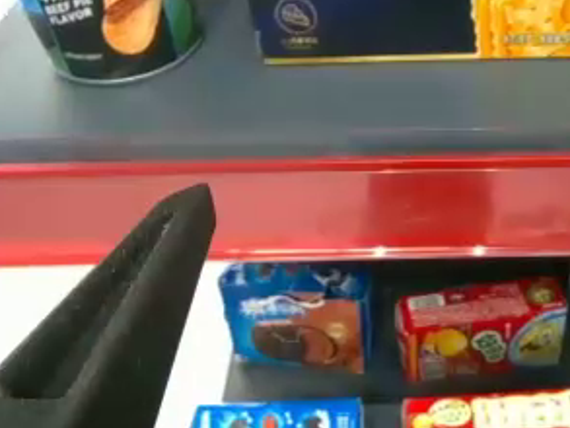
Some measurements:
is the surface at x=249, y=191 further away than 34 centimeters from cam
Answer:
No
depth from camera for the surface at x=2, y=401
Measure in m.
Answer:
Its depth is about 0.085 meters.
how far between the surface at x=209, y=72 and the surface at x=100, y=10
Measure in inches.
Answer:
It comes to 1.9 inches.
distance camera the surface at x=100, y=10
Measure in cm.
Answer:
28.0 centimeters or so.
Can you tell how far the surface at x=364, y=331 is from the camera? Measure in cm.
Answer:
I'd say 60.3 centimeters.
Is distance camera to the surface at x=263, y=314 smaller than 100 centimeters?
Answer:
Yes
